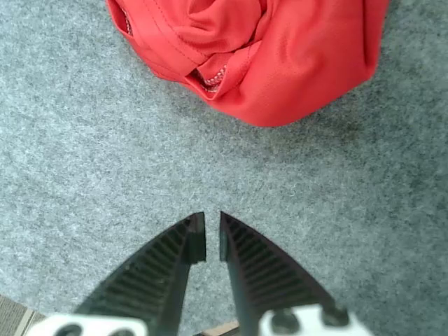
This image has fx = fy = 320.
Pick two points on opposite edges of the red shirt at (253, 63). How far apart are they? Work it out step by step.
Real size ≈ 12.4 cm
Edge pixels: (145, 63), (376, 63)
Size in pixels = 376 − 145 = 231 px
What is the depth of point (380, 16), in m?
0.139
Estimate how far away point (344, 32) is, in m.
0.136
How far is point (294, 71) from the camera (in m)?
0.152
